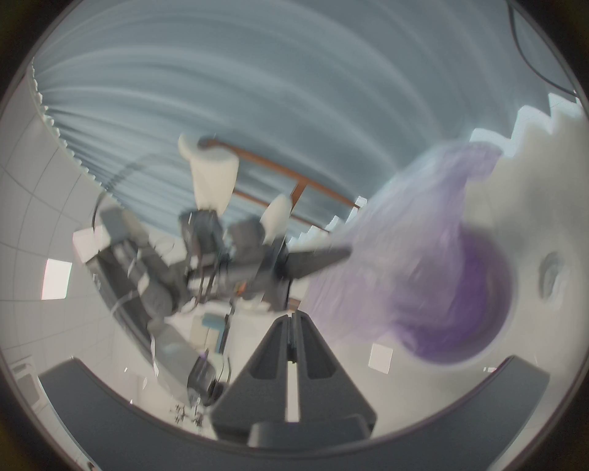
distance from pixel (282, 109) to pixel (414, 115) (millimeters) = 392
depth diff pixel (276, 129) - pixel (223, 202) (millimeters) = -172
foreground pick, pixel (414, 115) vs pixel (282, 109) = pixel (414, 115)
